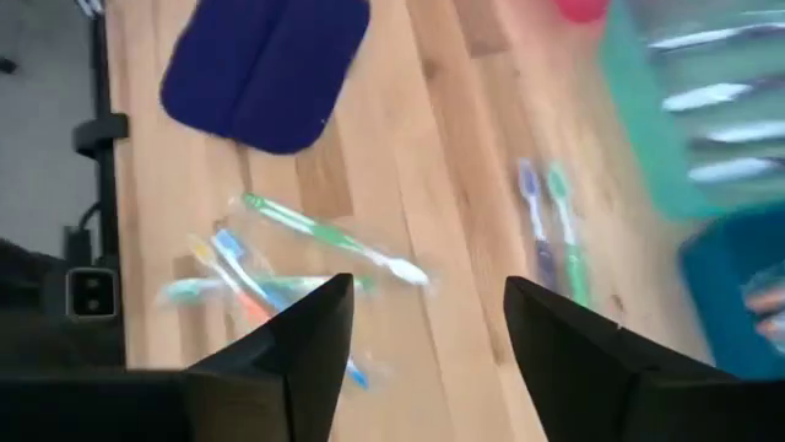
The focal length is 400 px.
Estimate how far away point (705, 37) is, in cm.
32.5
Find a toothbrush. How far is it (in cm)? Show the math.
Location: (268, 208)
Edges: (243, 195), (428, 280)
Span in pixels = sqrt((428 - 243)^2 + (280 - 195)^2) = 204 px
True span ≈ 18.6 cm
Distance = focal length * true span / span in pixels = 400 * 18.6 / 204 = 36.5 cm
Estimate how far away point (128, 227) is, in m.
0.38
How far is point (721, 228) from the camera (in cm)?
26.1
